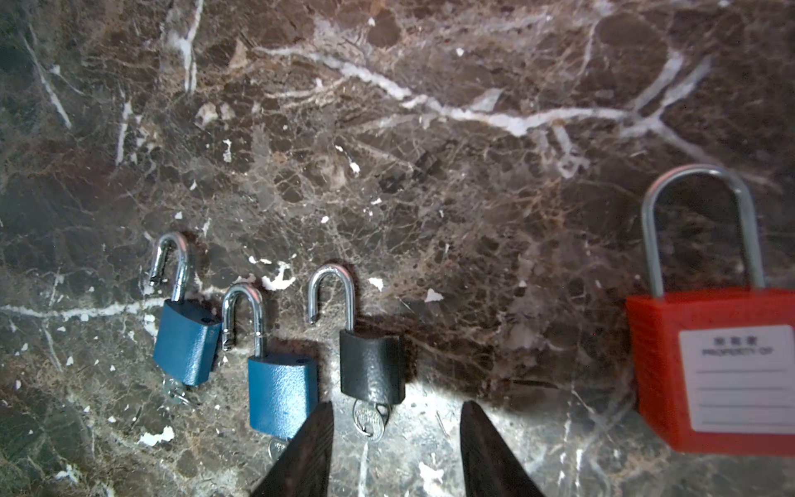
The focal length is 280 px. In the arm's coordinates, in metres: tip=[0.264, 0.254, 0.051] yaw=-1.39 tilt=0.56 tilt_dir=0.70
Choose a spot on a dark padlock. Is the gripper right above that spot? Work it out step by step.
Dark padlock: pixel (371, 358)
Where the gripper would land: (416, 372)
Offset right in the picture ≈ -0.018 m
Offset up in the picture ≈ 0.009 m
Picture right, in the arm's axes = (cos(yaw), sin(yaw)) = (cos(-1.39), sin(-1.39)) = (0.180, -0.984)
Picture up, in the arm's axes = (-sin(yaw), cos(yaw)) = (0.984, 0.180)
Move = offset right × picture right + offset up × picture up = -0.018 × (0.180, -0.984) + 0.009 × (0.984, 0.180) = (0.006, 0.019) m
Target = tip + move = (0.264, 0.254) + (0.006, 0.019) = (0.270, 0.273) m
Length of the move = √(0.006² + 0.019²) = 0.01992 m
Lined up (within 0.02 m)? 0.01992 < 0.02, so yes
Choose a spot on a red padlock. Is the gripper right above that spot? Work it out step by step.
Red padlock: pixel (713, 340)
Where the gripper would land: (416, 372)
Offset right in the picture ≈ 0.098 m
Offset up in the picture ≈ 0.027 m
Picture right, in the arm's axes = (cos(yaw), sin(yaw)) = (cos(-1.39), sin(-1.39)) = (0.180, -0.984)
Picture up, in the arm's axes = (-sin(yaw), cos(yaw)) = (0.984, 0.180)
Move = offset right × picture right + offset up × picture up = 0.098 × (0.180, -0.984) + 0.027 × (0.984, 0.180) = (0.044, -0.092) m
Target = tip + move = (0.264, 0.254) + (0.044, -0.092) = (0.308, 0.162) m
Length of the move = √(0.044² + (-0.092)²) = 0.102 m
Lined up (within 0.02 m)? 0.102 ≥ 0.02, so no
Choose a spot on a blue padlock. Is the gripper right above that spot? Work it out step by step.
Blue padlock: pixel (186, 344)
Where the gripper would land: (416, 372)
Offset right in the picture ≈ -0.126 m
Offset up in the picture ≈ 0.008 m
Picture right, in the arm's axes = (cos(yaw), sin(yaw)) = (cos(-1.39), sin(-1.39)) = (0.180, -0.984)
Picture up, in the arm's axes = (-sin(yaw), cos(yaw)) = (0.984, 0.180)
Move = offset right × picture right + offset up × picture up = -0.126 × (0.180, -0.984) + 0.008 × (0.984, 0.180) = (-0.015, 0.125) m
Target = tip + move = (0.264, 0.254) + (-0.015, 0.125) = (0.249, 0.379) m
Length of the move = √((-0.015)² + 0.125²) = 0.126 m
Lined up (within 0.02 m)? 0.126 ≥ 0.02, so no
